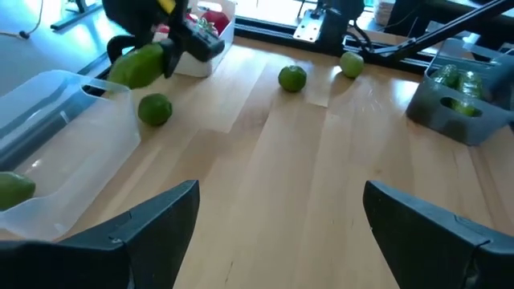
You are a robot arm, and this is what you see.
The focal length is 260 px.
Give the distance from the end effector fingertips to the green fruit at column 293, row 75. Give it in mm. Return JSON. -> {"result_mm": 395}
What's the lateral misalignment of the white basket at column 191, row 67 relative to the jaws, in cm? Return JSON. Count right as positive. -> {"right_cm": -14.1}
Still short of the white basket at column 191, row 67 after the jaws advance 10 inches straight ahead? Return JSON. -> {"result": true}
